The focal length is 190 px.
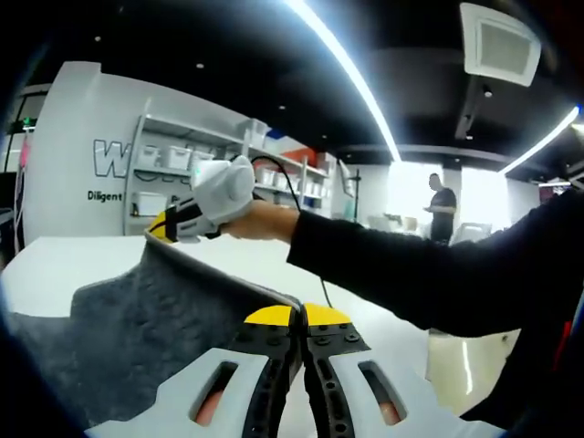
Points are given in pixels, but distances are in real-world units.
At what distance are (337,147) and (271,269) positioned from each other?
489.6cm

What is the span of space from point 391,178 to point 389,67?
3926mm

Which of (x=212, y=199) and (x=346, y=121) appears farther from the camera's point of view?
(x=346, y=121)

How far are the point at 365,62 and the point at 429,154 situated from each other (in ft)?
12.794

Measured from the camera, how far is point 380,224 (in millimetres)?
2644

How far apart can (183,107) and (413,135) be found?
469.3 centimetres

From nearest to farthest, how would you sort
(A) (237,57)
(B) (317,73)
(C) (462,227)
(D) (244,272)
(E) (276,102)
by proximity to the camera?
(D) (244,272), (C) (462,227), (A) (237,57), (B) (317,73), (E) (276,102)

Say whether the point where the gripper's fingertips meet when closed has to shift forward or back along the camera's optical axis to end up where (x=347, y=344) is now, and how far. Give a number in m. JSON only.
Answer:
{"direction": "back", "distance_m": 0.058}

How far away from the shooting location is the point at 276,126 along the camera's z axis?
3.779 meters

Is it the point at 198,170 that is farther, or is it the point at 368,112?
the point at 368,112

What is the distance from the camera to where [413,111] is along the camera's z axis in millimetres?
2731

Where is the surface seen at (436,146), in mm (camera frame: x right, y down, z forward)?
(3663, -1864, 3791)

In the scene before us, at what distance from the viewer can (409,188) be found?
16.262ft

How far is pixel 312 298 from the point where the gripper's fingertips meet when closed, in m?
0.352

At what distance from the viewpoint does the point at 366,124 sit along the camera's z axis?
352.2cm

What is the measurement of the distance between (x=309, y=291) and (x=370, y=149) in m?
5.160

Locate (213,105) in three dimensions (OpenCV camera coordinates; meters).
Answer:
(-1.347, -1.841, 2.564)

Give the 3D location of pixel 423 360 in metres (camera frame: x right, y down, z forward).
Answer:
(0.205, 0.228, 0.192)

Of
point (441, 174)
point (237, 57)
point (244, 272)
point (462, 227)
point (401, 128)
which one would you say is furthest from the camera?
point (441, 174)

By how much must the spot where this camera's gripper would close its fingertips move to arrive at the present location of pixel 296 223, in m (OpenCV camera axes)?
(0.003, -0.043, 0.158)

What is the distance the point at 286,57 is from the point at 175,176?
2175 millimetres

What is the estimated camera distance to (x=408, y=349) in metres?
0.232

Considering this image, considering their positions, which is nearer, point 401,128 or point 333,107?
point 333,107

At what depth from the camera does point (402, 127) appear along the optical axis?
342.5cm

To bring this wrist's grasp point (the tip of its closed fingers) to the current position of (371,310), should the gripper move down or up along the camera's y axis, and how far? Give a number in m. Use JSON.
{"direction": "down", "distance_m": 0.164}

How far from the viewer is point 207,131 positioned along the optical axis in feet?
6.641

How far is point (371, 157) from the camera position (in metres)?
5.400
